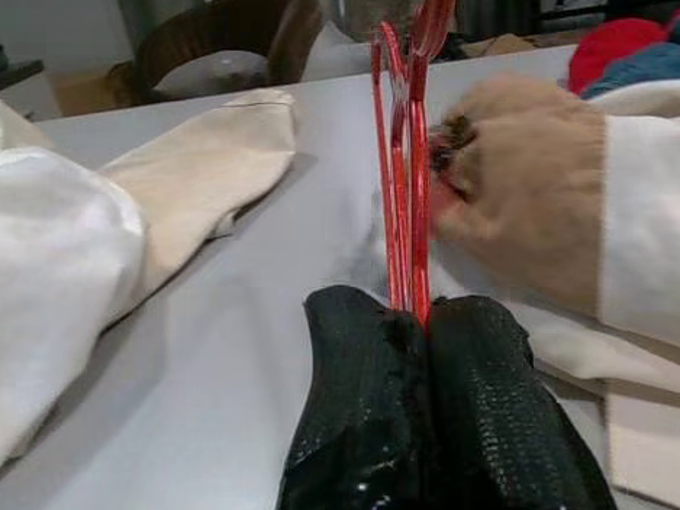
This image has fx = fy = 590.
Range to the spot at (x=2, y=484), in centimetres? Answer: about 22.3 centimetres
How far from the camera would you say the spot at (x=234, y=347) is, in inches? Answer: about 10.9 inches
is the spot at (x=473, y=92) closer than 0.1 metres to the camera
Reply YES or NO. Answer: NO
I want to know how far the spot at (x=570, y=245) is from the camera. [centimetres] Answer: about 19.8 centimetres
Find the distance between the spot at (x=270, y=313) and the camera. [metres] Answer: about 0.298 metres
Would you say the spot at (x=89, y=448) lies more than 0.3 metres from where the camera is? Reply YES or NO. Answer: NO
